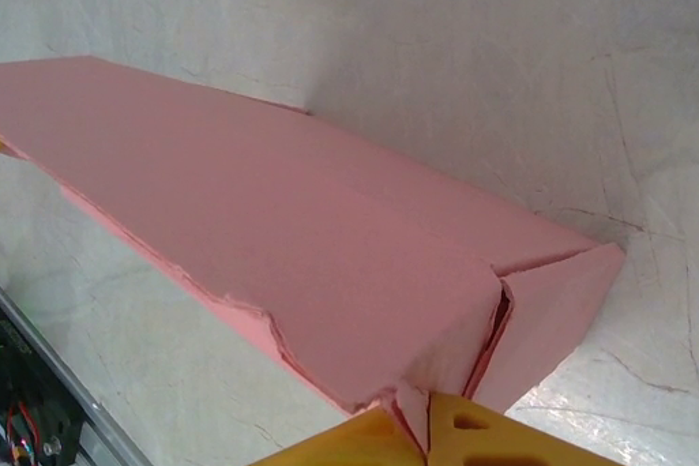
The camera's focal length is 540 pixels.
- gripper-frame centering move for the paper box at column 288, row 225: Left: 2.6 cm, up: 2.7 cm.
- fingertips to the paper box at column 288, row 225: 4.5 cm.
